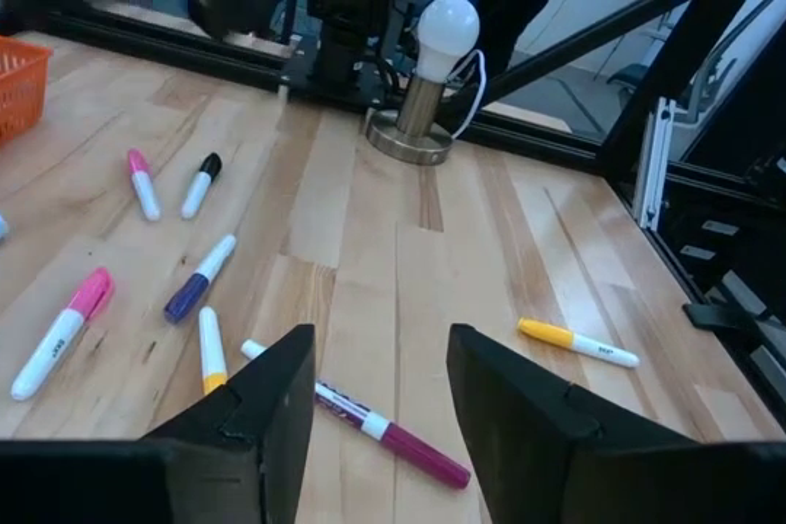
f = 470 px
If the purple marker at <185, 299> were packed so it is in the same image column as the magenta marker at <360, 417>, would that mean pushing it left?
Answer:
no
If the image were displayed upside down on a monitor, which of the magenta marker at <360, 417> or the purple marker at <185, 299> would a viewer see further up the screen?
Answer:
the magenta marker
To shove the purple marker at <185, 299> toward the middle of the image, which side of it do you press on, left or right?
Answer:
left
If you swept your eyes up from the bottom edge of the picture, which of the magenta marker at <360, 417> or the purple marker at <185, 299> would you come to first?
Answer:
the magenta marker
